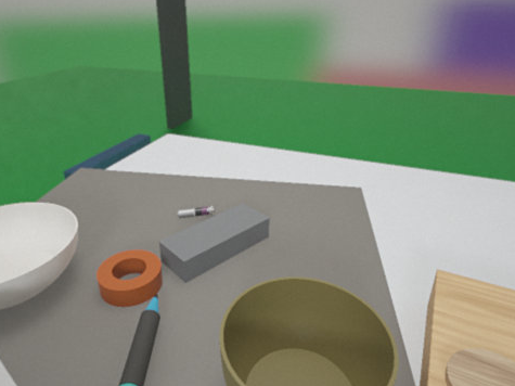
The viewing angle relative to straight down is 62°.
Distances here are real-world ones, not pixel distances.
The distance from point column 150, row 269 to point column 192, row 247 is 0.045 m.
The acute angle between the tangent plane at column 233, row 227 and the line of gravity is 90°.
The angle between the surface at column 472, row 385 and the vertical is 90°.
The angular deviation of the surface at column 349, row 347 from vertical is 20°.
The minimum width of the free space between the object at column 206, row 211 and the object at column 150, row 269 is 0.091 m.
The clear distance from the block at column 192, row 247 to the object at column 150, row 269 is 0.010 m.
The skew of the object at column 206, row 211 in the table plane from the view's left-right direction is 15°.
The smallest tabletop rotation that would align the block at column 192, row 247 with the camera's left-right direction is 45°.
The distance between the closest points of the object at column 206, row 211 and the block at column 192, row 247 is 0.034 m.
